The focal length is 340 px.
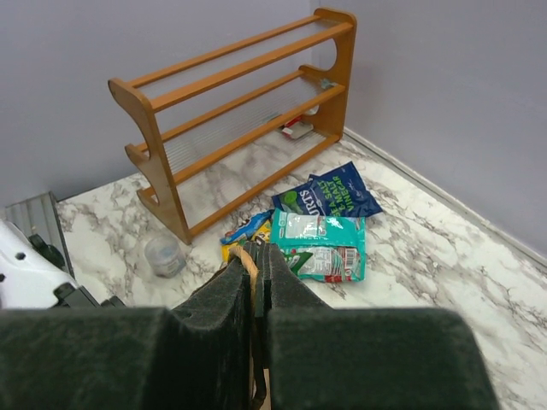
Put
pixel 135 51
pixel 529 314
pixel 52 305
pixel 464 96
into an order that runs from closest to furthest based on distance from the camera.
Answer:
pixel 52 305
pixel 529 314
pixel 464 96
pixel 135 51

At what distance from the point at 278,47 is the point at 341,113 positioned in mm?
241

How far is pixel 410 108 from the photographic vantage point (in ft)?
2.420

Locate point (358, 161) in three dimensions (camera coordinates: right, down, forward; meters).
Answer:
(0.206, -0.110, 0.831)

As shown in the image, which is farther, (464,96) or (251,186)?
(251,186)

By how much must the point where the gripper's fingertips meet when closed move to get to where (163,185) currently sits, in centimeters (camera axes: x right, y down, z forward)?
(-18.0, -5.3, 41.4)

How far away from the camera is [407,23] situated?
66.2 centimetres

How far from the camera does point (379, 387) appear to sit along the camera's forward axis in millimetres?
29

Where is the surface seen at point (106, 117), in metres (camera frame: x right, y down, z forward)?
(-0.377, -0.200, 0.747)

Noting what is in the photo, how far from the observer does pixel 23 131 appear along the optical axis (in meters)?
0.675

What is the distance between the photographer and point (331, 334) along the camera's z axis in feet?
0.106

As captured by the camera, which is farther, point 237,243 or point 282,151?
point 282,151

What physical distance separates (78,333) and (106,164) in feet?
2.900

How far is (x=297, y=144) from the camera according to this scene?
881 millimetres

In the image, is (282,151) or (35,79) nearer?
(35,79)

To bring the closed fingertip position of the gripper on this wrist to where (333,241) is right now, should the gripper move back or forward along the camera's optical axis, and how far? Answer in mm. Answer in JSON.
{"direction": "forward", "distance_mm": 447}

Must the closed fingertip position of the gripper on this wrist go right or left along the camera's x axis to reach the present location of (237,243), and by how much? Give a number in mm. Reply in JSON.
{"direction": "left", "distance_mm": 62}

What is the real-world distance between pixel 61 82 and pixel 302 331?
0.800 m

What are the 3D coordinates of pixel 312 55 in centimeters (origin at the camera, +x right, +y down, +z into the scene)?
(10.5, -42.3, 94.1)

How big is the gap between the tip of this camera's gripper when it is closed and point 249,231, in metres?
0.479

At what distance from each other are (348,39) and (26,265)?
0.694 meters

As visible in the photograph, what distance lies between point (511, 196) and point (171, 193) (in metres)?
0.619

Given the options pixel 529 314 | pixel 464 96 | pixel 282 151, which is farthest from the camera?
pixel 282 151

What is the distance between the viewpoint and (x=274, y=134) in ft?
3.018

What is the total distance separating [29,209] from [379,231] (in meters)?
0.758

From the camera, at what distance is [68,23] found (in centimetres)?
61.0

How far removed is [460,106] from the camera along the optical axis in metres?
0.639
